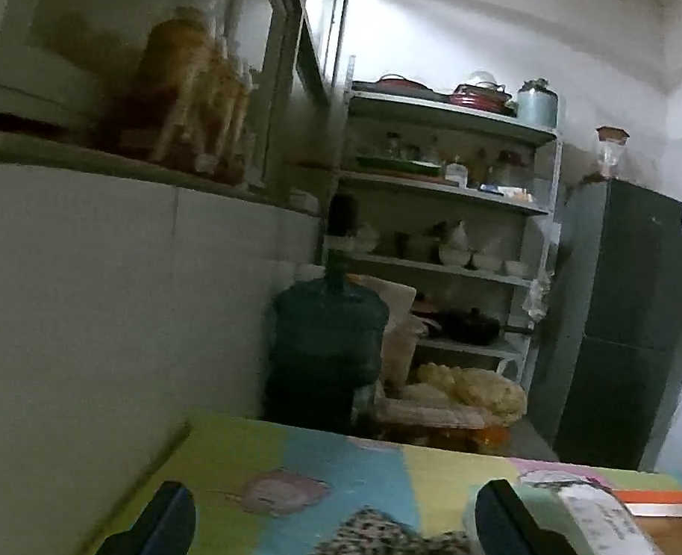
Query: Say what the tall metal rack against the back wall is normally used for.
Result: Storing kitchen items.
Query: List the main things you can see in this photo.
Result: There is a shelf rack with pots, bowls and jars, a large blue-green water bottle, a tall grey cabinet or fridge, some bagged items, a colourful printed surface and a speckled cloth.
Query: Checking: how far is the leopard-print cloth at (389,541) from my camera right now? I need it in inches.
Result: From where the picture was taken, the leopard-print cloth at (389,541) is about 11.1 in away.
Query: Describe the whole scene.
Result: This is a dim indoor room that looks like a kitchen or storage area, with a tiled wall on the left and a rack full of cookware at the back. A tall grey unit stands to the right of the rack, and a big water bottle stands to its left. In the foreground, a colourful printed surface holds a speckled cloth and a few other items, with two dark gripper fingers at the bottom edge.
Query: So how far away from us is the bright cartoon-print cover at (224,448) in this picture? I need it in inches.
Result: The z-distance from the camera to the bright cartoon-print cover at (224,448) is 17.2 in.
